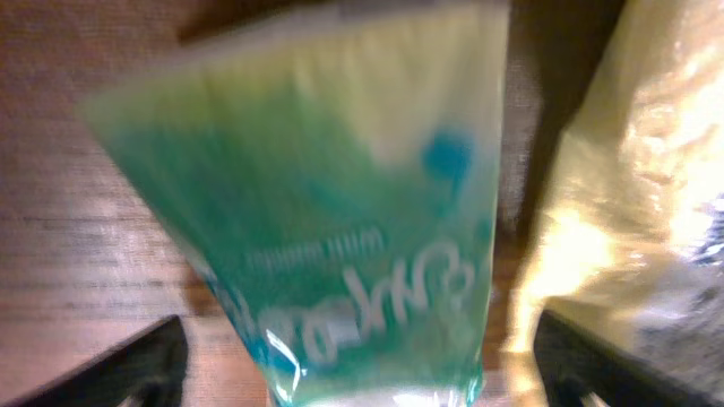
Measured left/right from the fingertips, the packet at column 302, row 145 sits 1cm to the left.
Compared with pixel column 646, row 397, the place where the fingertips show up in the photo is higher.
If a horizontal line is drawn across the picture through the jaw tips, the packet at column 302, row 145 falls above it.
